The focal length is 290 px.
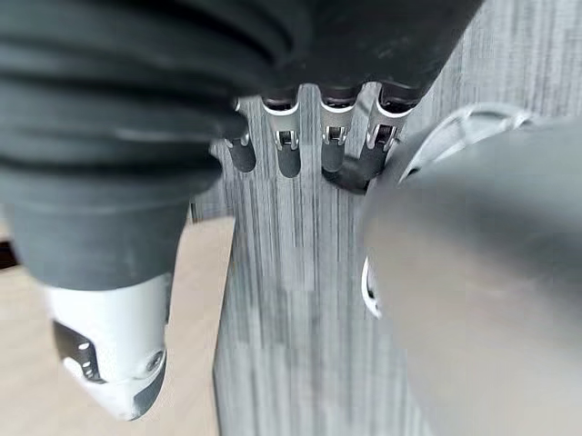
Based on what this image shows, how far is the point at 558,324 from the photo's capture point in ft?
0.295

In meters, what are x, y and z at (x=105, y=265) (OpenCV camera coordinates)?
(-0.035, 0.007, 0.058)

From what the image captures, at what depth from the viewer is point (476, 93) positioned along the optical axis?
0.523 meters

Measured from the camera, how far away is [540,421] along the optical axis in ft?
0.297

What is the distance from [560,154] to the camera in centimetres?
11.2

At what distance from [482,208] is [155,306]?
0.141 m

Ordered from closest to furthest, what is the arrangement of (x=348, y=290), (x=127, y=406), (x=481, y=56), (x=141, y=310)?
(x=141, y=310) → (x=127, y=406) → (x=481, y=56) → (x=348, y=290)

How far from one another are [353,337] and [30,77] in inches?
29.05

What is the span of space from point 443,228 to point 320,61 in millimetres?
116

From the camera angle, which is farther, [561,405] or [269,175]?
[269,175]

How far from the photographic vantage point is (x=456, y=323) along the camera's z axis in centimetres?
13.1

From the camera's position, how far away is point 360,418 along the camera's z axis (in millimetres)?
735

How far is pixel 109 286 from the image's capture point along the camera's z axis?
6.2cm

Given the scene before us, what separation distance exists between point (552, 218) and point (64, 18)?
14.2cm

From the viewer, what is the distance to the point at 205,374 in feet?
2.352

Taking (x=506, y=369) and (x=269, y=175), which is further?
(x=269, y=175)

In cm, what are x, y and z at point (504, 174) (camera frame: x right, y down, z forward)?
(10.1, -2.5, 12.8)

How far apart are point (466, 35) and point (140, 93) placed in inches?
25.99

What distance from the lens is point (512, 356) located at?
0.338 ft

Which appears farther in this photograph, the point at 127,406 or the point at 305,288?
the point at 305,288

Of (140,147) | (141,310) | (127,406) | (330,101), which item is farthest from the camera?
(330,101)

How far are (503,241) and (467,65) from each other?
1.830 ft

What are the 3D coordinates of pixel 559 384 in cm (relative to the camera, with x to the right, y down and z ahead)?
(8.6, 4.7, 8.6)
